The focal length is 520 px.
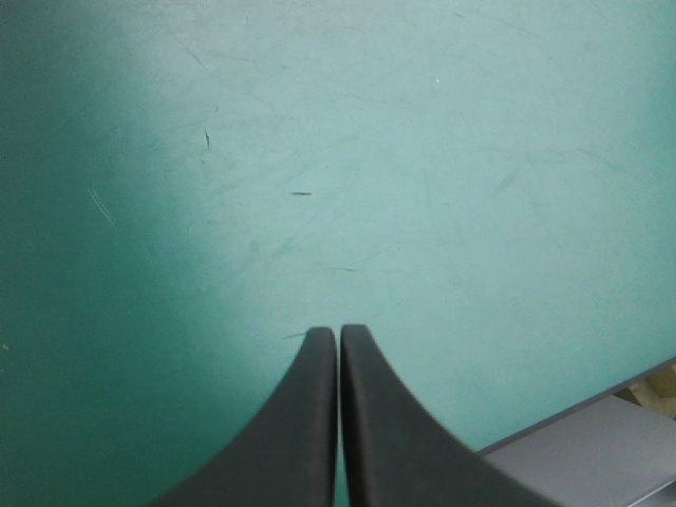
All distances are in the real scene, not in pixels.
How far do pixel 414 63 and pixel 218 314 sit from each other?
6.33 inches

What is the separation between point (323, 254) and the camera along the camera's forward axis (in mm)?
235

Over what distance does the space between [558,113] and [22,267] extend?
265mm

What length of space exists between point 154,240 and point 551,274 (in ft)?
0.616

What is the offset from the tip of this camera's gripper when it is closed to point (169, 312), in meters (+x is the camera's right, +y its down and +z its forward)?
(-0.070, 0.004, 0.098)

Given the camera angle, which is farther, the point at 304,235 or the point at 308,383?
the point at 304,235

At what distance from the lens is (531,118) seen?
276 millimetres

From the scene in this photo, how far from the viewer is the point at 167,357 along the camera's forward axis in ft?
0.710

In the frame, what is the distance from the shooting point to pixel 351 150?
0.250m

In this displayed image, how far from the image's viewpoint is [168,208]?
0.229 meters

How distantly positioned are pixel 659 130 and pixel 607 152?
36 millimetres

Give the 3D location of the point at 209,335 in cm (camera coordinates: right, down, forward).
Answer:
(-5.2, 4.5, 21.8)

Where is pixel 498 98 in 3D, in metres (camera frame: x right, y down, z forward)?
(0.086, -0.068, 0.276)

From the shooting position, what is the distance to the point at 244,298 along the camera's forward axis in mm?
224

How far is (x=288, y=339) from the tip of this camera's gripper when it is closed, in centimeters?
11.0

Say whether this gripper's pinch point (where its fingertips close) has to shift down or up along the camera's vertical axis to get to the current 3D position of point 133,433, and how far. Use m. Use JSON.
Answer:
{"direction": "down", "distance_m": 0.051}

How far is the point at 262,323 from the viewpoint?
22.4 cm

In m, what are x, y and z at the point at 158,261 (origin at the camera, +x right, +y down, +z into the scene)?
(-0.074, 0.014, 0.223)

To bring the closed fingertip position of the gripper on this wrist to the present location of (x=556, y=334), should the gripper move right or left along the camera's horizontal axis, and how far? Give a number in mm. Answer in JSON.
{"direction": "right", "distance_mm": 105}

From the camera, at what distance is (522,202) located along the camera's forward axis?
264 millimetres

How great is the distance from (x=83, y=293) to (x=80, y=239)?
23 millimetres

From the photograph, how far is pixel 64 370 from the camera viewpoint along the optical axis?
8.15 inches

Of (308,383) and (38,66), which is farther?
(38,66)

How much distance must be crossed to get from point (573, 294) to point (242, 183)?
169 mm

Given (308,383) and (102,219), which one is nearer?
(308,383)
